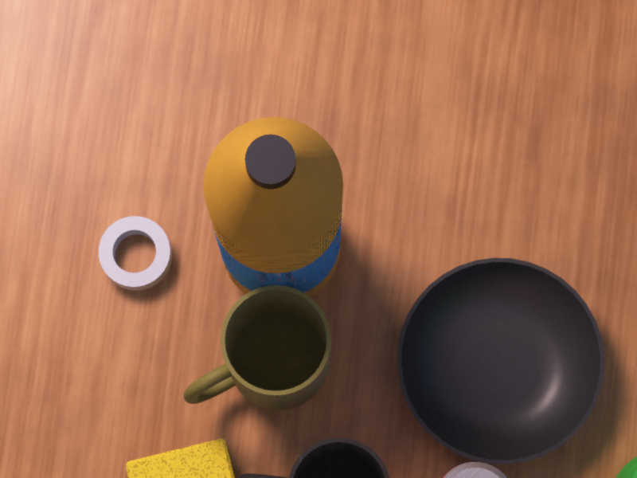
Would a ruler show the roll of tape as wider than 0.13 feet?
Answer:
yes
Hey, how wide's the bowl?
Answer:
0.5 feet
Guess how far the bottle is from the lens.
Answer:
Roughly 4.0 feet from the viewpoint.
